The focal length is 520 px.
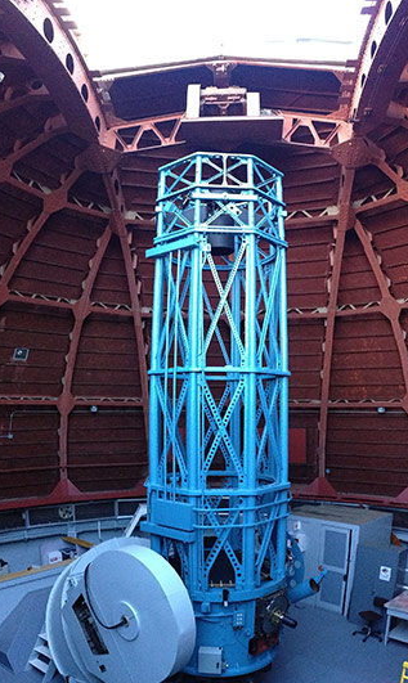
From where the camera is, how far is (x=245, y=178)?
15.3 meters

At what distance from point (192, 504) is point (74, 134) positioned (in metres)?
9.46

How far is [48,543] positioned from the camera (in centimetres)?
1703

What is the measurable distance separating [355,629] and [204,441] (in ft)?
23.0

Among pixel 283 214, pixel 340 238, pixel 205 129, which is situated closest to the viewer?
pixel 283 214

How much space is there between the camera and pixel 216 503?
9222mm

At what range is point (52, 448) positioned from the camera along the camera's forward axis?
16893 mm

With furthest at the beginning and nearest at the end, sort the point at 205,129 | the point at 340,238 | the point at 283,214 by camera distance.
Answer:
the point at 340,238 → the point at 205,129 → the point at 283,214

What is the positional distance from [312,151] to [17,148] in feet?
24.4

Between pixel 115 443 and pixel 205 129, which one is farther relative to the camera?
pixel 115 443

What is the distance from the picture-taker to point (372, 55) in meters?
9.97

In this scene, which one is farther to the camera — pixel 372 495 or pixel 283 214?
pixel 372 495

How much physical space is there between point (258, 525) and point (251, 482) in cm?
74

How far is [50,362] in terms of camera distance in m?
16.6

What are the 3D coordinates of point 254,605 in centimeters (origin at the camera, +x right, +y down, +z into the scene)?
(86, 452, 866)

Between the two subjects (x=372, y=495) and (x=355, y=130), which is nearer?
(x=355, y=130)

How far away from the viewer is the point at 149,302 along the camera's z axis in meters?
16.8

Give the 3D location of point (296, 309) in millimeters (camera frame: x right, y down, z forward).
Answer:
(2968, -1022, 16524)

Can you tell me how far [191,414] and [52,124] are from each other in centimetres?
796

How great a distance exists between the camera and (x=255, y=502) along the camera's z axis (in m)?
9.00

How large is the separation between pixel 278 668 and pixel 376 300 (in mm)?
10259

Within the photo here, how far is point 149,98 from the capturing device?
13.5 metres

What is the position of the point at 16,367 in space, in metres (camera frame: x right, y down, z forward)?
(-5.82, 0.81, 16.08)
